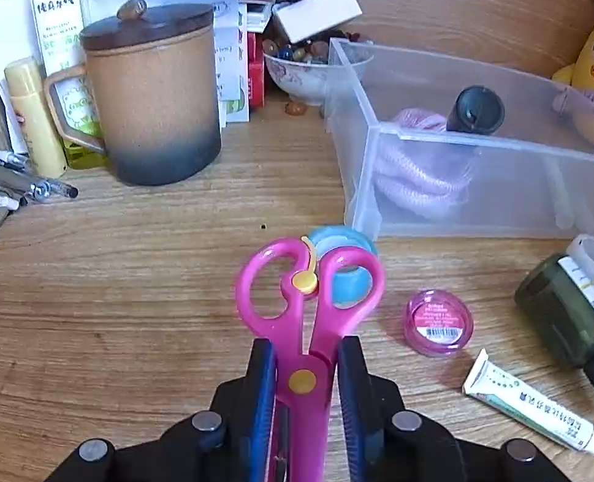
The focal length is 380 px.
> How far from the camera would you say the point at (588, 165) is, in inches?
6.9
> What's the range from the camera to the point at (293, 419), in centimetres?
10.5
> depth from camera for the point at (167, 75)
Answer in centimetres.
20.0
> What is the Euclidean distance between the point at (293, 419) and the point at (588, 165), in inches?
8.5
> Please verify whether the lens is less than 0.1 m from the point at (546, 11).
No.
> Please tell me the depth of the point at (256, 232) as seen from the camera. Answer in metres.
0.224
